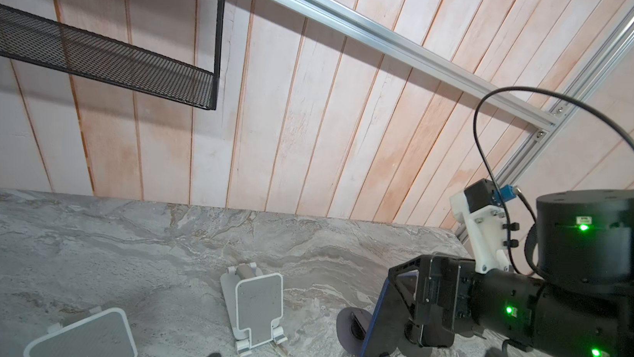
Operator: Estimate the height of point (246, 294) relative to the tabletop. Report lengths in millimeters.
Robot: around 69 mm
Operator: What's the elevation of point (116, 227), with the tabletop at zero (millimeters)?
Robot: around 0 mm
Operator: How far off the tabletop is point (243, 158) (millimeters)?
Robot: around 112 mm
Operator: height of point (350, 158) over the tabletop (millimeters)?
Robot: around 154 mm
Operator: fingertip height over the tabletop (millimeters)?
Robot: around 300 mm
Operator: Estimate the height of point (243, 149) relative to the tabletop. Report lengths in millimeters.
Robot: around 128 mm
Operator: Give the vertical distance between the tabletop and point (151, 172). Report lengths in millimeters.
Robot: around 57 mm
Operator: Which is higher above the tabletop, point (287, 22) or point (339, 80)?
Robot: point (287, 22)
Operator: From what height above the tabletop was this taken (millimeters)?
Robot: around 391 mm
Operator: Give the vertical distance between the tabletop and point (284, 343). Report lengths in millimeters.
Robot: around 0 mm
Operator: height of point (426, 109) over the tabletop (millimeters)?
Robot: around 292 mm
